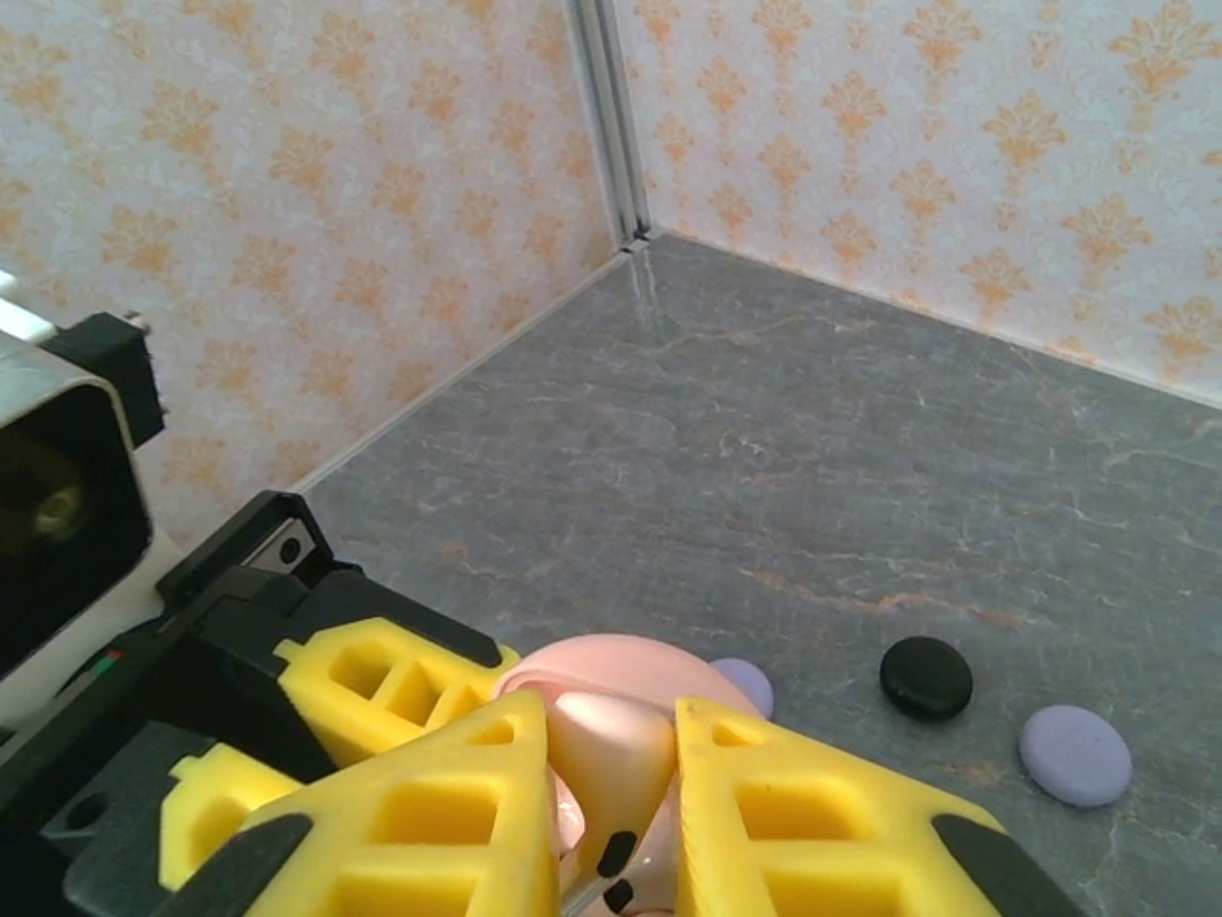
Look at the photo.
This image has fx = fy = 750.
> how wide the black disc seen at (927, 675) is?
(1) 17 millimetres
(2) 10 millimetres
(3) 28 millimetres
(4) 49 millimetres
(4) 49 millimetres
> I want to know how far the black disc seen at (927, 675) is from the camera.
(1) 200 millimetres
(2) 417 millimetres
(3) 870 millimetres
(2) 417 millimetres
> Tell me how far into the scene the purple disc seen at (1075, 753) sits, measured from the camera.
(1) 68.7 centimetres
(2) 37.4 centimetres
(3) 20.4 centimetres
(2) 37.4 centimetres
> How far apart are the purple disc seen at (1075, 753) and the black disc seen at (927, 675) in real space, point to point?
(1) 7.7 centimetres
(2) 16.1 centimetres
(1) 7.7 centimetres
